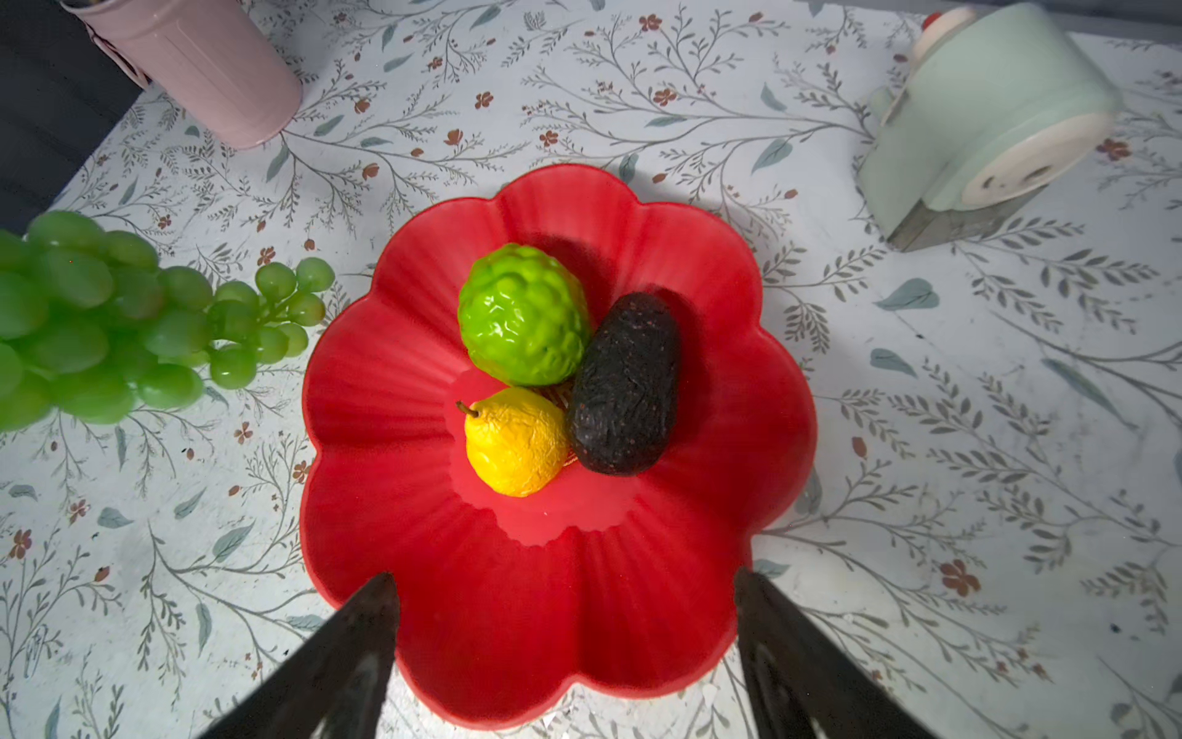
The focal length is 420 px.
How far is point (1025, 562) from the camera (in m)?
0.187
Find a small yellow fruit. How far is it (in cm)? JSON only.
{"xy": [514, 429], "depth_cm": 19.5}
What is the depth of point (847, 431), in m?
0.217
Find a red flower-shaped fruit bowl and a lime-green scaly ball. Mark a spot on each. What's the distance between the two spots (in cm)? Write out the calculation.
Red flower-shaped fruit bowl: pixel (556, 589), depth ≈ 20.6 cm
Lime-green scaly ball: pixel (523, 301), depth ≈ 19.4 cm
Difference across the image ≈ 13.3 cm
Depth difference = 20.6 - 19.4 = 1.2 cm
Distance = √(difference across the image² + depth difference²) = √(13.3² + 1.2²) = 13.4 cm
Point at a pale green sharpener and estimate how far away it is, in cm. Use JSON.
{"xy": [1003, 109], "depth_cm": 16.7}
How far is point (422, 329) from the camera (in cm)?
25.7
